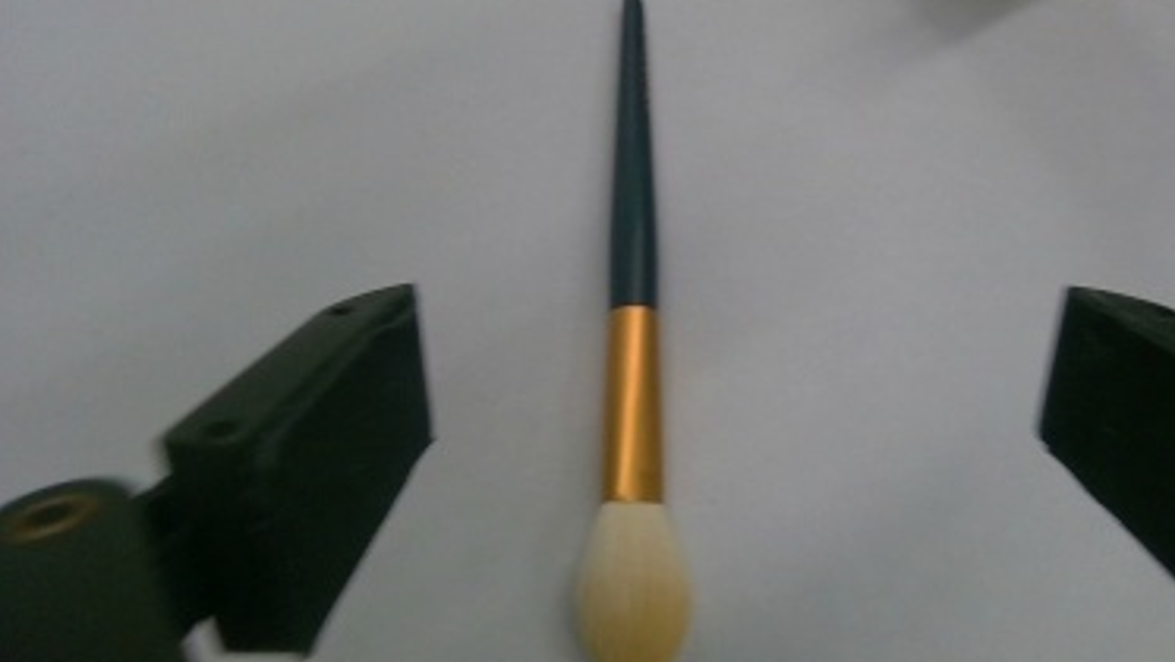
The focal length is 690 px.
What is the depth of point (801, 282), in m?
0.190
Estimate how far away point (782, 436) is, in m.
0.174
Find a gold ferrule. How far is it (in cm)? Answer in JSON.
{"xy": [634, 452], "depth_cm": 15.5}
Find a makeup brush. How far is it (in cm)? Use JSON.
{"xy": [634, 597], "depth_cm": 14.0}
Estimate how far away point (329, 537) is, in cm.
7.2
